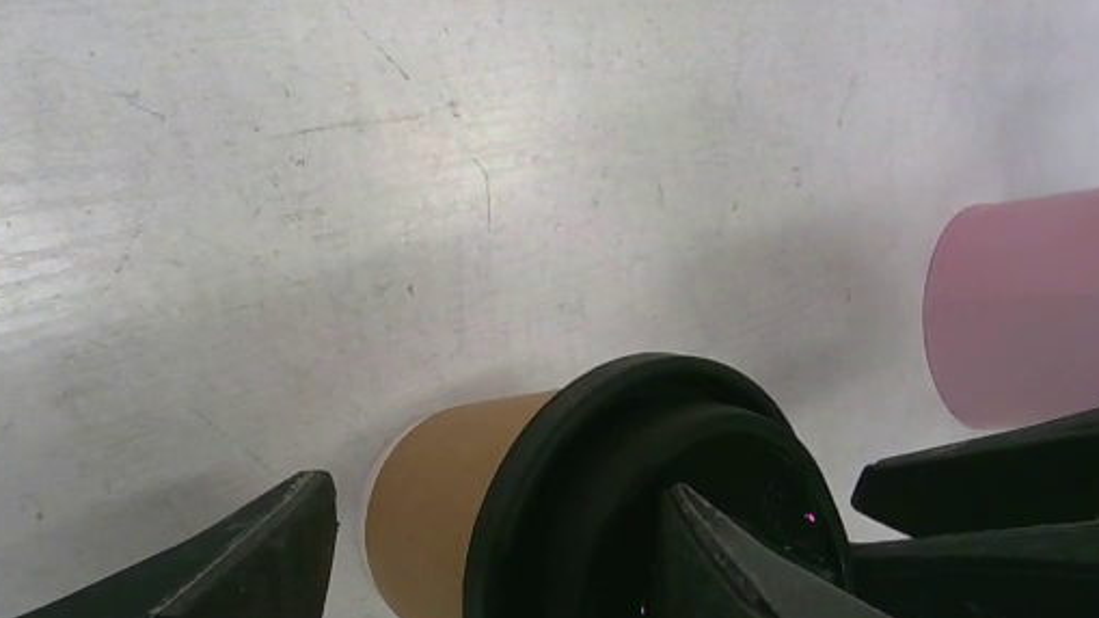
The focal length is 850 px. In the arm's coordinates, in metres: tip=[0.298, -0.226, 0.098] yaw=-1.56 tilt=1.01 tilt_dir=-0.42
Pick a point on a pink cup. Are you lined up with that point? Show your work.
Pink cup: at (1067, 303)
Going straight down, the gripper lands at: (489, 498)
Offset right in the picture ≈ 0.275 m
Offset up in the picture ≈ 0.055 m
Picture right, in the arm's axes = (cos(yaw), sin(yaw)) = (cos(-1.56), sin(-1.56)) = (0.011, -1.000)
Picture up, in the arm's axes = (-sin(yaw), cos(yaw)) = (1.000, 0.011)
Move = offset right * picture right + offset up * picture up = 0.275 * (0.011, -1.000) + 0.055 * (1.000, 0.011) = (0.058, -0.274) m
Target = tip + move = (0.298, -0.226) + (0.058, -0.274) = (0.356, -0.500) m
Distance to move = sqrt(0.058^2 + (-0.274)^2) = 0.280 m
Lined up (within 0.02 m)? 0.280 >= 0.02, so no
